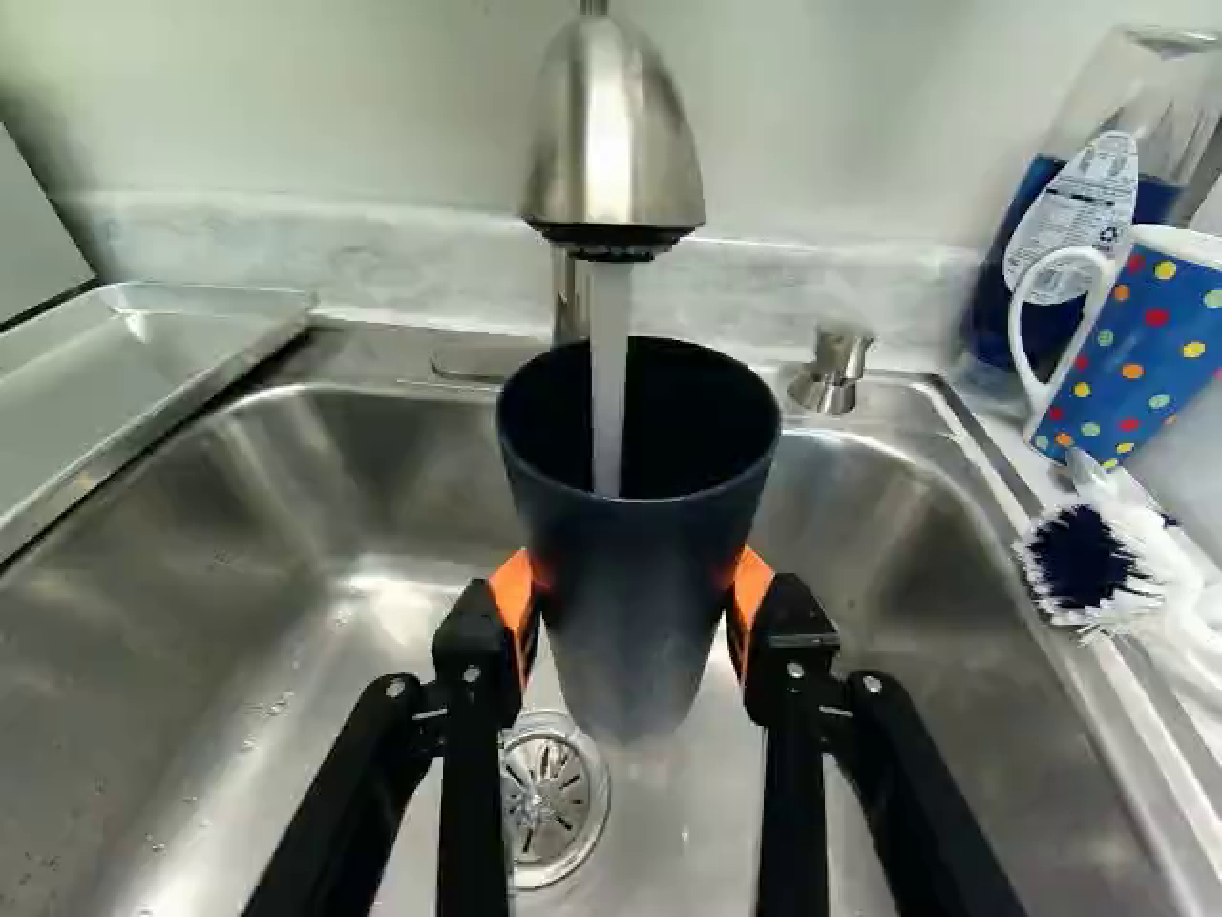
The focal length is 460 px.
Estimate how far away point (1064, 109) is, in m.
0.318
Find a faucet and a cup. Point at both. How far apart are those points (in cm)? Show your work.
Faucet: pixel (825, 386), depth ≈ 35.9 cm
Cup: pixel (1142, 352), depth ≈ 26.7 cm
Gap across the image ≈ 15.7 cm
Depth gap = 35.9 - 26.7 = 9.2 cm
Distance = √(gap across the image² + depth gap²) = √(15.7² + 9.2²) = 18.2 cm
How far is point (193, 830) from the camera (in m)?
0.303
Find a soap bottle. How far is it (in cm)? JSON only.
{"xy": [1117, 157], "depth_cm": 27.0}
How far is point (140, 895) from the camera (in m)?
0.272
